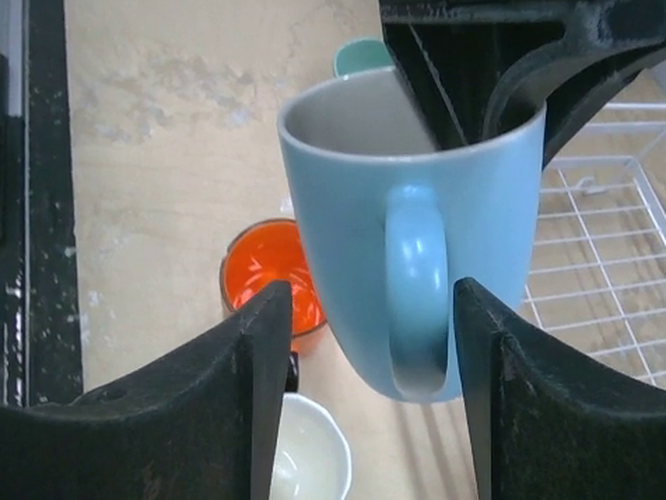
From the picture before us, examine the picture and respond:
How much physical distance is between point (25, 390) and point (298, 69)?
38.9 centimetres

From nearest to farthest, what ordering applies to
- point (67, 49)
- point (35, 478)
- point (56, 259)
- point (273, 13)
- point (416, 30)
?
point (35, 478)
point (416, 30)
point (56, 259)
point (67, 49)
point (273, 13)

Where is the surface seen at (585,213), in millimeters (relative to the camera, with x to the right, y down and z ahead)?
(269, -39, 564)

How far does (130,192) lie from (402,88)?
14.09 inches

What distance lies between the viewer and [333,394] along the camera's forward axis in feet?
1.456

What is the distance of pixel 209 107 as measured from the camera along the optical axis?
0.547 m

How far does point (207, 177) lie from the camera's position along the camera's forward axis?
1.682 ft

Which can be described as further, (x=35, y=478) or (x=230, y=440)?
(x=230, y=440)

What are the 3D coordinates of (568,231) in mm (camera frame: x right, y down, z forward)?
(245, -19, 553)

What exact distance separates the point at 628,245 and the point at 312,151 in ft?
1.705

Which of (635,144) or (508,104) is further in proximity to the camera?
(635,144)

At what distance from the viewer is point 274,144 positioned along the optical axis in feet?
1.771

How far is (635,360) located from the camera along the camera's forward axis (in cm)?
49.9

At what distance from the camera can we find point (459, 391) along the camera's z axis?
16.7cm

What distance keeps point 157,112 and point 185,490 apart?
1.686 feet

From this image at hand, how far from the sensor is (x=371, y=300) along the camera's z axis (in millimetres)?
164

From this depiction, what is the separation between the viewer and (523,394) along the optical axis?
0.077 metres
